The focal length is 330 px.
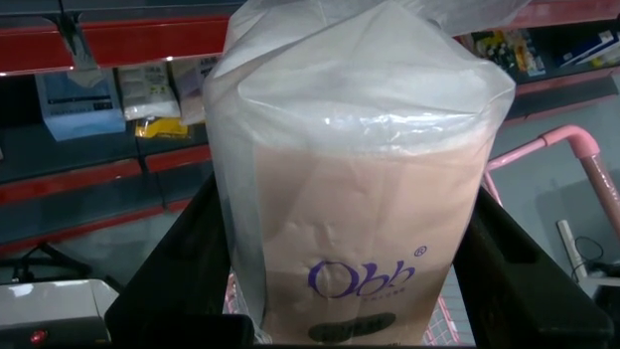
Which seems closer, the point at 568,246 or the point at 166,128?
the point at 166,128

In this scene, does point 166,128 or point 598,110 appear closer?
point 166,128

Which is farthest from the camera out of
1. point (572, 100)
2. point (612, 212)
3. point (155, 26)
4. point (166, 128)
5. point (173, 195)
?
point (572, 100)

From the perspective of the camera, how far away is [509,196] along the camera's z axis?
153.3 cm

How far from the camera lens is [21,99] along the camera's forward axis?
1.913 feet

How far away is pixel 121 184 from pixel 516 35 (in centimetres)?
130.9

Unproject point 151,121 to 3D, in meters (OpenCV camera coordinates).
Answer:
(-0.315, -0.104, 0.643)

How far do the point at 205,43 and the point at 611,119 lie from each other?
243.0 centimetres

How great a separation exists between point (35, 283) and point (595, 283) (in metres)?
2.193

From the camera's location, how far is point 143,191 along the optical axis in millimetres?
976

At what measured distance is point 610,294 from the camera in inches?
61.30

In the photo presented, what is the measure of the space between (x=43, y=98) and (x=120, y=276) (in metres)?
0.627

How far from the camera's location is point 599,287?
1.585m

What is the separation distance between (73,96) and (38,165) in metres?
0.139

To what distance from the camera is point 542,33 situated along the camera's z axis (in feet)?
3.516

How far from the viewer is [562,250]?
5.332 ft

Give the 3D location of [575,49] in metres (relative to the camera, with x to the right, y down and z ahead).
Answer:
(0.837, -0.395, 1.019)

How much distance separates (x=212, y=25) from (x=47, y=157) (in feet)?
1.639

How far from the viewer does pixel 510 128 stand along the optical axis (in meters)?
1.620

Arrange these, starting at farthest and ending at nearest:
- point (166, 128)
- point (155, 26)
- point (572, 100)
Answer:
point (572, 100) > point (166, 128) > point (155, 26)

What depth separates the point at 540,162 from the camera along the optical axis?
5.363 ft

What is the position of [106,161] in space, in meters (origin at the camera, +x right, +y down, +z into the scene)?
(-0.391, -0.025, 0.622)

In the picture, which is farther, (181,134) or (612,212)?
(181,134)
